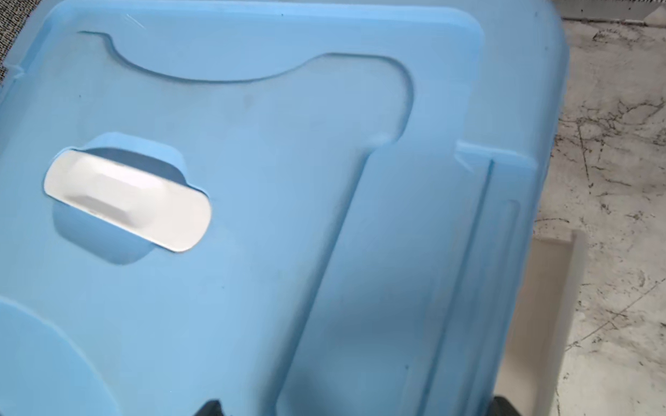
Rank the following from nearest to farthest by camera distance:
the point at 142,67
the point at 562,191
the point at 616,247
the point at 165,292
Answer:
the point at 165,292 → the point at 142,67 → the point at 616,247 → the point at 562,191

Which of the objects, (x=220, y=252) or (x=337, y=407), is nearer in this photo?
(x=337, y=407)

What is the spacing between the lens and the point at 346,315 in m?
0.113

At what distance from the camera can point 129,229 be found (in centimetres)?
16.0

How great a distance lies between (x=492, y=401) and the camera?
88mm

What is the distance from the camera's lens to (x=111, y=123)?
0.191 m

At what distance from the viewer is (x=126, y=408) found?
0.137 m

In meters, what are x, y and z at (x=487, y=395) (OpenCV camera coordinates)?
(0.038, 0.043, 0.087)

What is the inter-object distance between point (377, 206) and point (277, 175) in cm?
4.5

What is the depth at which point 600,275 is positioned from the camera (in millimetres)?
259

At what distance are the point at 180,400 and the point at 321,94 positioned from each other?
120 mm

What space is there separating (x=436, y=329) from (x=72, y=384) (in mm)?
150

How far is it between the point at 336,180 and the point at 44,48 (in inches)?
8.96

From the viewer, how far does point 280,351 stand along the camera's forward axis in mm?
120

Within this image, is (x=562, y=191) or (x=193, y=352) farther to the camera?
(x=562, y=191)

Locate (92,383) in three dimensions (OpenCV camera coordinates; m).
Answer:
(-0.096, 0.066, 0.147)

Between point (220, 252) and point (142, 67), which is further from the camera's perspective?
point (142, 67)

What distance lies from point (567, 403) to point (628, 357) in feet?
0.168

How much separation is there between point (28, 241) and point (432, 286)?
0.200 meters

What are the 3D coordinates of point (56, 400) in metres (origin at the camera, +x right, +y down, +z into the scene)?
(-0.113, 0.074, 0.151)

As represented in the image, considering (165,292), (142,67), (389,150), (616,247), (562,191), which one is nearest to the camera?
(389,150)

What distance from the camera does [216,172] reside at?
0.512 feet

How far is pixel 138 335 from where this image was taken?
5.71 inches
